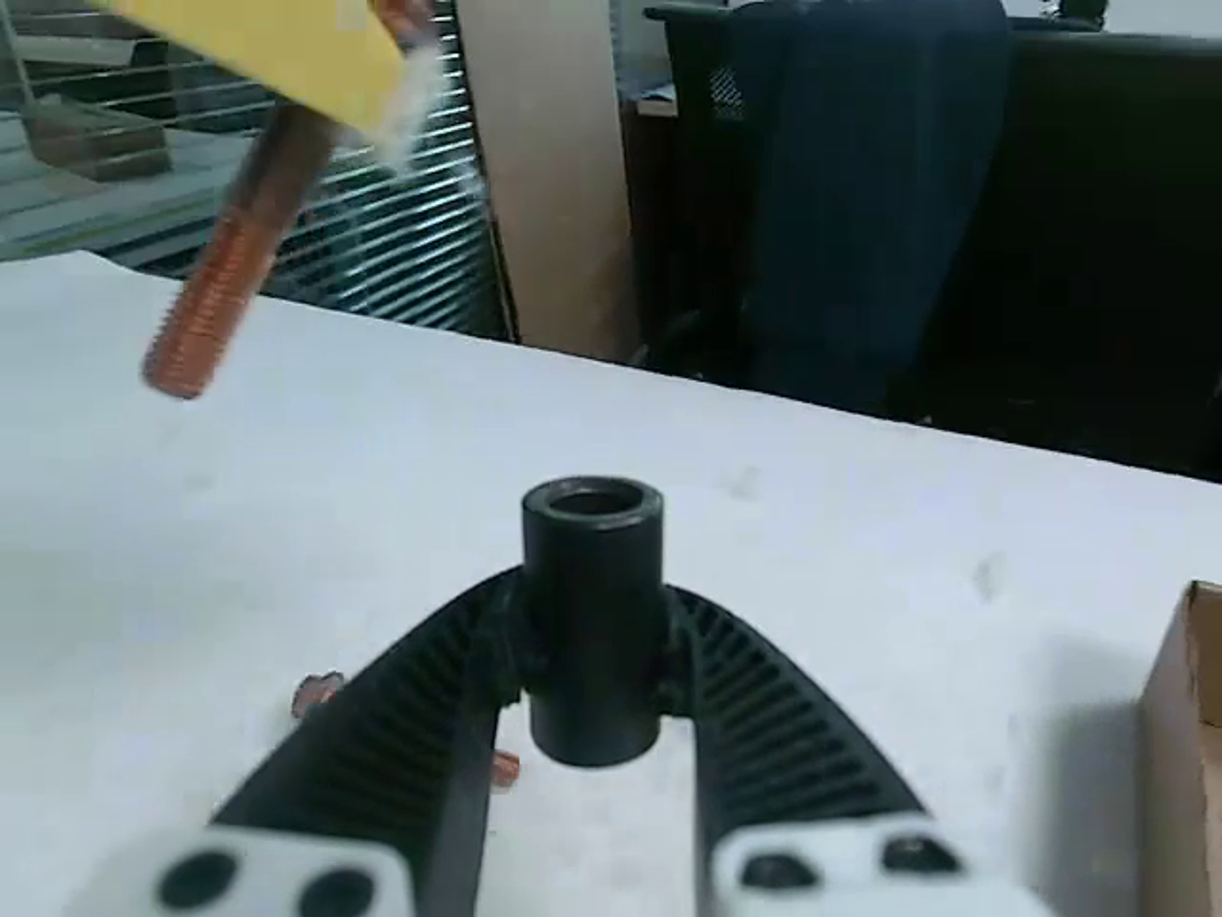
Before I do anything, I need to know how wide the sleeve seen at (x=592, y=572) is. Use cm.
2.0 centimetres
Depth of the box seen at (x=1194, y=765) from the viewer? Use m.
0.206 metres
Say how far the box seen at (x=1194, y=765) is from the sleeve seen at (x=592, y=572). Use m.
0.176 metres
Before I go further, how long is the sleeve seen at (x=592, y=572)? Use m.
0.042 metres
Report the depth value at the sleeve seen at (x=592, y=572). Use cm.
11.6 centimetres
